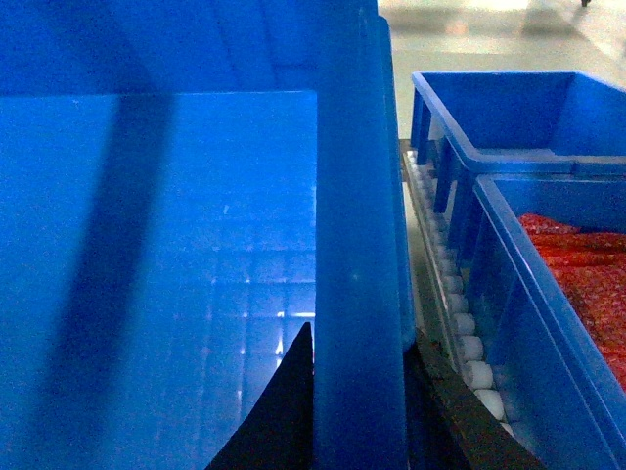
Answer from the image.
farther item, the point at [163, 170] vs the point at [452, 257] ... point at [452, 257]
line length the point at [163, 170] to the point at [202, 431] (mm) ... 170
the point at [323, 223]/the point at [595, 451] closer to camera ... point at [323, 223]
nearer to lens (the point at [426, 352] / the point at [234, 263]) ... point at [426, 352]
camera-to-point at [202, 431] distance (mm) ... 202
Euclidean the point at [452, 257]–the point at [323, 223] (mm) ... 531
